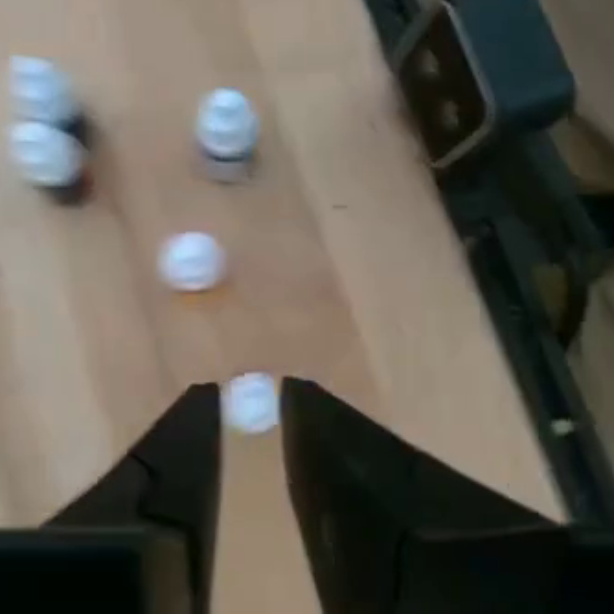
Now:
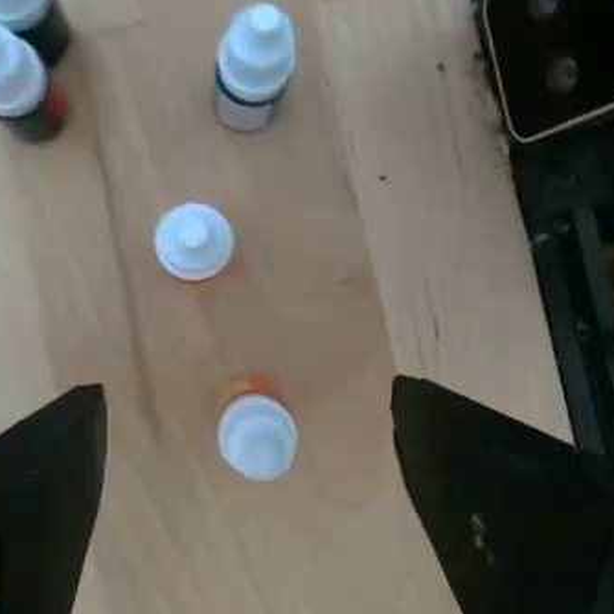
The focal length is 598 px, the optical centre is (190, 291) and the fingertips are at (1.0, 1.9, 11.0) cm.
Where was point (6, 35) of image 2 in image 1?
[51, 130]
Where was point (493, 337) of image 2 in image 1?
[443, 323]
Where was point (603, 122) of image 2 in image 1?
[481, 145]
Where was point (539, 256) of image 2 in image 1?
[472, 256]
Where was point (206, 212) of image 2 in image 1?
[201, 238]
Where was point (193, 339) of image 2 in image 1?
[199, 340]
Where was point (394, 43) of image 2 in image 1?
[332, 108]
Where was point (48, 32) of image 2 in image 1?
[80, 124]
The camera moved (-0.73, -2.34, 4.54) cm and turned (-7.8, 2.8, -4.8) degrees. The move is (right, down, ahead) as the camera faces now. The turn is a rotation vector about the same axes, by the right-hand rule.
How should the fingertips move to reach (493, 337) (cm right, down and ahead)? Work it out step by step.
In image 1: (443, 323)
Lens distortion: small
With the camera's turn undone = (443, 323) rotated by (7.8, -2.8, 4.8) degrees = (409, 261)
Shift in x = 409 - 493 = -84 px
Pixels from centre = 409 - 190 = 219 px
Depth = (focal length * move right - pixels from centre * move ahead) / shift = (598 * (-0.73) - 219 * 4.54) / (-84) = (-436.54 - 994.26) / (-84) = -1430.8 / (-84) = 17.0 cm
Right of the camera = (x - centre x) * depth / focal length = (493 - 190) * 17.0 / 598 = 8.6 cm
Down from the camera = (y - centre y) * depth / focal length = (337 - 291) * 17.0 / 598 = 1.3 cm
From the fingertips = (right, down, depth) - fingertips = (8.6, 1.3, 17.0) - (1.0, 1.9, 11.0) = (7.6, -0.6, 6.0) cm
Between the fingers? no
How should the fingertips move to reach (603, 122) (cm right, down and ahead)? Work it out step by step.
In image 1: (481, 145)
Lens distortion: small
With the camera's turn undone = (481, 145) rotated by (7.8, -2.8, 4.8) degrees = (471, 84)
Shift in x = 471 - 603 = -132 px
Pixels from centre = 471 - 190 = 281 px
Depth = (focal length * move right - pixels from centre * move ahead) / shift = (598 * (-0.73) - 281 * 4.54) / (-132) = (-436.54 - 1275.74) / (-132) = -1712.28 / (-132) = 13.0 cm
Right of the camera = (x - centre x) * depth / focal length = (603 - 190) * 13.0 / 598 = 9.0 cm
Down from the camera = (y - centre y) * depth / focal length = (122 - 291) * 13.0 / 598 = -3.7 cm
From the fingertips = (right, down, depth) - fingertips = (9.0, -3.7, 13.0) - (1.0, 1.9, 11.0) = (8.0, -5.6, 2.0) cm
Between the fingers? no
